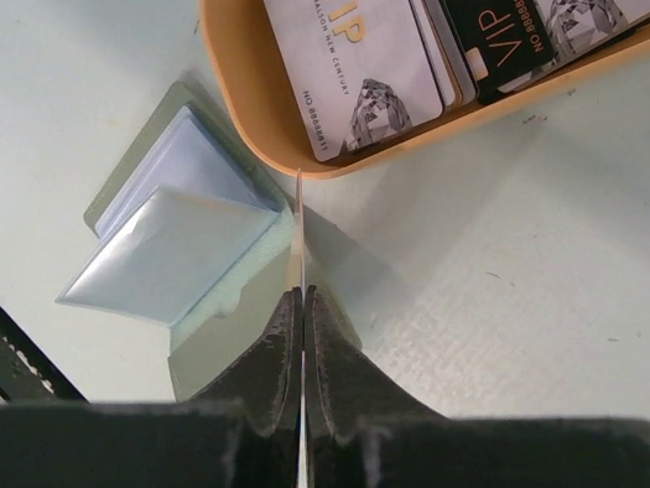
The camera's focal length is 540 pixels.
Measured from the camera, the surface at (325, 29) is 0.199 m away.
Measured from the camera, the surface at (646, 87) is 0.183 m away.
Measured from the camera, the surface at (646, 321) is 0.197 m away.
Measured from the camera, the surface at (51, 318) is 0.335 m away.
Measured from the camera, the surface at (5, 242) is 0.340 m away.
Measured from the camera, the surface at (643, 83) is 0.184 m away.
